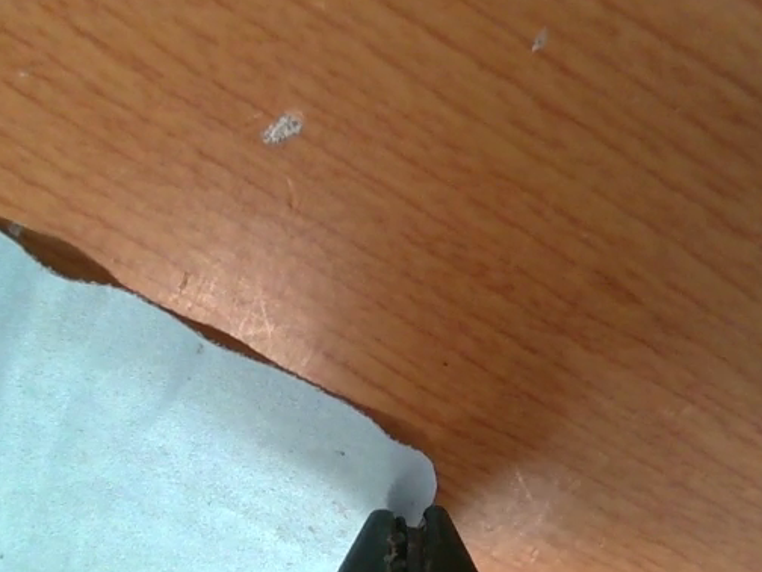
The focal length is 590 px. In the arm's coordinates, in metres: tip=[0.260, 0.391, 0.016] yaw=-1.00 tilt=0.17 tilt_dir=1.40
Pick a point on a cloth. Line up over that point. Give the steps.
Cloth: at (145, 501)
Going straight down, the gripper lands at: (410, 515)
Offset right in the image: about -0.047 m
Offset up in the image: about -0.001 m
Image right, in the arm's axes = (cos(yaw), sin(yaw)) = (cos(-1.00), sin(-1.00)) = (0.540, -0.841)
Image up, in the arm's axes = (-sin(yaw), cos(yaw)) = (0.841, 0.540)
Move = offset right * image right + offset up * image up = -0.047 * (0.540, -0.841) + (-0.001) * (0.841, 0.540) = (-0.026, 0.039) m
Target = tip + move = (0.260, 0.391) + (-0.026, 0.039) = (0.234, 0.430) m
Length of the move = sqrt((-0.026)^2 + 0.039^2) = 0.047 m
Already lined up (within 0.02 m)? 0.047 >= 0.02, so no
